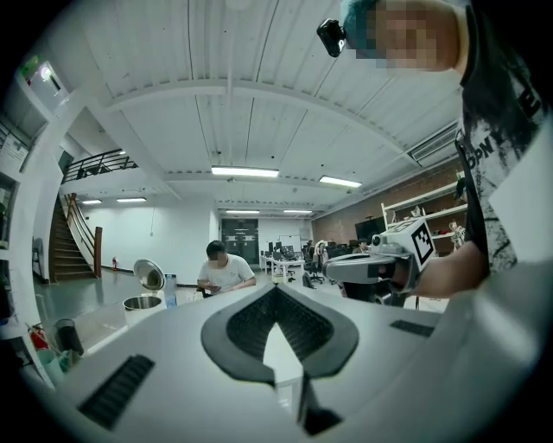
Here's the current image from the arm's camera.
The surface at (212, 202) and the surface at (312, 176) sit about 3.2 m from each other.
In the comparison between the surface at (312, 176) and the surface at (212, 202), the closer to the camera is the surface at (312, 176).
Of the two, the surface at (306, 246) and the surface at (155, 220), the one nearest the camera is the surface at (155, 220).
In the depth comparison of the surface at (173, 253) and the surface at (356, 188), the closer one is the surface at (173, 253).
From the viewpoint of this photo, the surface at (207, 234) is 3.7 m away.
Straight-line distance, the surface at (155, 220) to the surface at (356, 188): 6.5 m.
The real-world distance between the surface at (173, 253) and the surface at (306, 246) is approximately 4.6 m.
